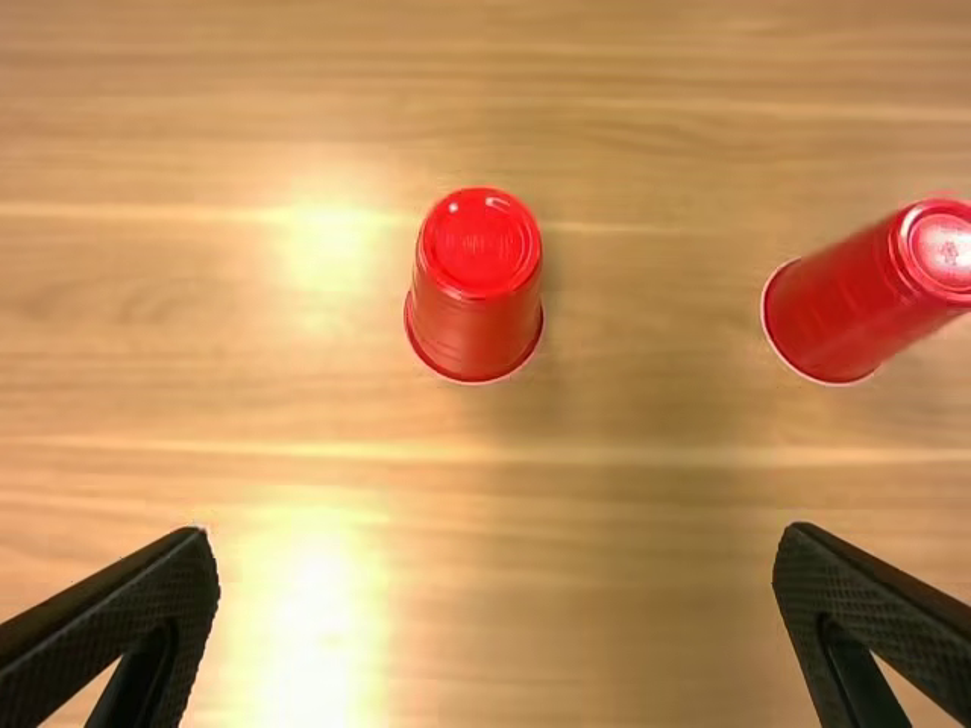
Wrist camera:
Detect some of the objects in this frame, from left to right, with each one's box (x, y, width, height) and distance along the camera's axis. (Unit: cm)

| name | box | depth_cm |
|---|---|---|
| red plastic cup | [405, 188, 138, 196] | 30.3 |
| red plastic cup | [762, 199, 209, 186] | 35.8 |

